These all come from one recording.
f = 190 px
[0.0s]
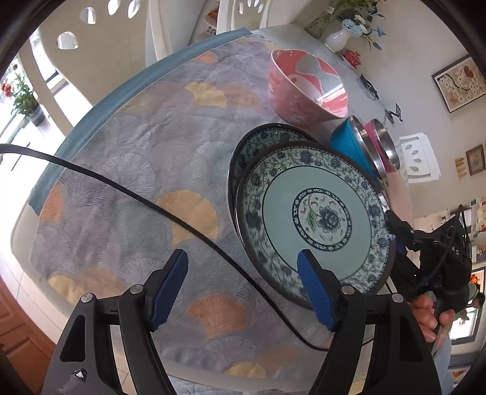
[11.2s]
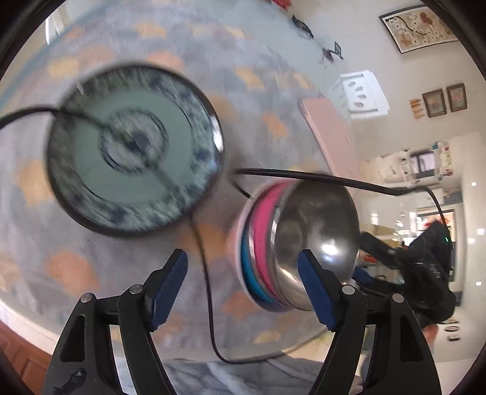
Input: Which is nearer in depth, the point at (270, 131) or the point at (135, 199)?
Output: The point at (135, 199)
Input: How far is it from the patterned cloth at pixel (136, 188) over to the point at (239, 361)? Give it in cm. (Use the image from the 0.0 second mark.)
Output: 19.1 cm
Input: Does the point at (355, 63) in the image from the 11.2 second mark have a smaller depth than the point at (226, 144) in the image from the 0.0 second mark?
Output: No
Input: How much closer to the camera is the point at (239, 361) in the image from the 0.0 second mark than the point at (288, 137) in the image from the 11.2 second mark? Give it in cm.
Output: 15.0 cm
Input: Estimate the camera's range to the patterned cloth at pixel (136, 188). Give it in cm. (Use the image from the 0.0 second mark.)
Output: 13.9 cm
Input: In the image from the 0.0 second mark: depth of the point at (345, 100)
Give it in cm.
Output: 22.3 cm
